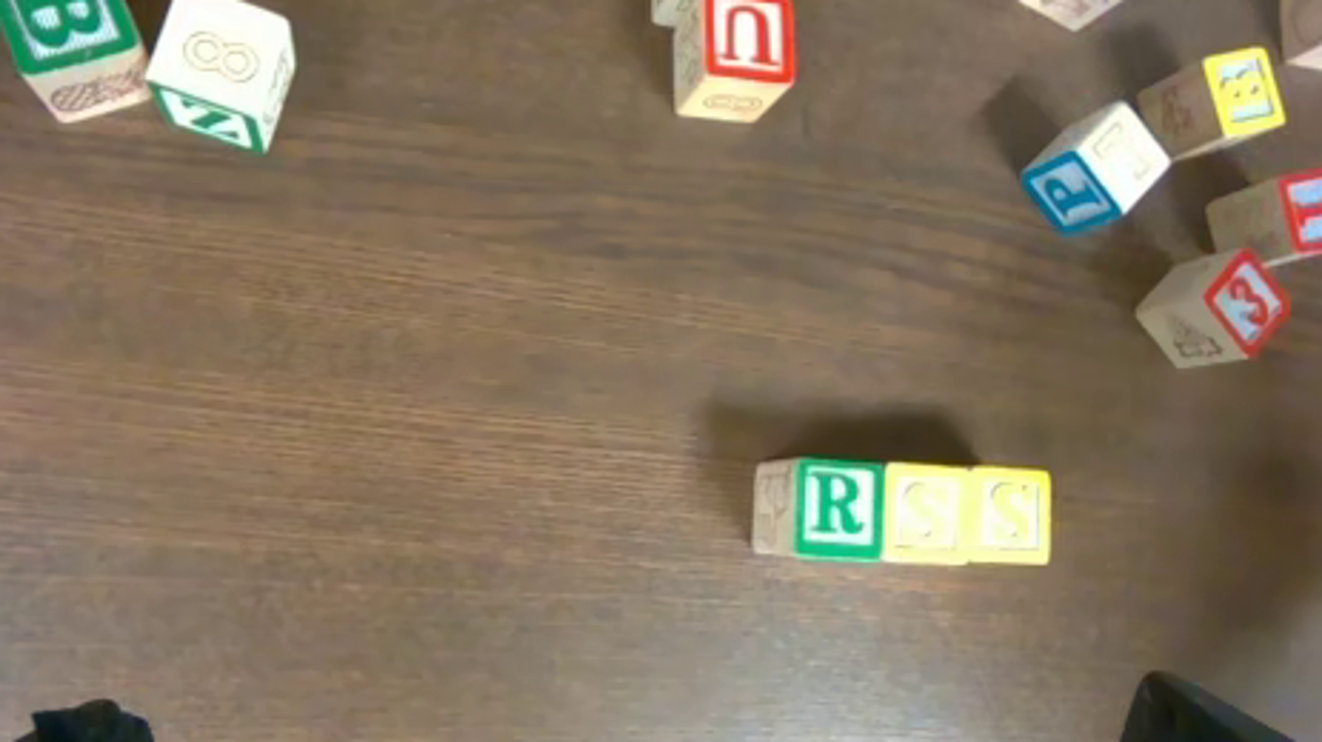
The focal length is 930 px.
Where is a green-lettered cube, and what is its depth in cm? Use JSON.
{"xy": [818, 495], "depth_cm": 28.2}
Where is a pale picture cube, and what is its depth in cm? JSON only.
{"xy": [1103, 164], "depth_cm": 32.0}
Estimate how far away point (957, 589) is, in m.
0.325
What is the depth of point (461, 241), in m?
0.292
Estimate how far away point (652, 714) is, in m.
0.294
